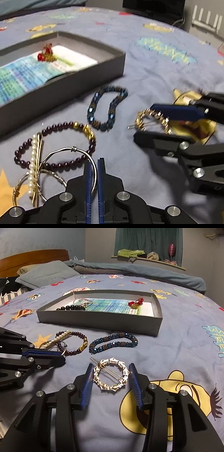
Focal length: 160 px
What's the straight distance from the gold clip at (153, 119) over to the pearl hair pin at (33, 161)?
Measured point to point, the gold clip at (153, 119) and the pearl hair pin at (33, 161) are 4.9 in apart.
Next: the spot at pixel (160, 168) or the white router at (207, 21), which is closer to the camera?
In this photo, of the spot at pixel (160, 168) and the white router at (207, 21), the one closer to the camera is the spot at pixel (160, 168).
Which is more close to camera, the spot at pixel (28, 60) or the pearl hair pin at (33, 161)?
For the spot at pixel (28, 60) versus the pearl hair pin at (33, 161), closer to the camera is the pearl hair pin at (33, 161).
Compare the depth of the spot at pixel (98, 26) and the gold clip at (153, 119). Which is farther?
Comparing the spot at pixel (98, 26) with the gold clip at (153, 119), the object at greater depth is the spot at pixel (98, 26).
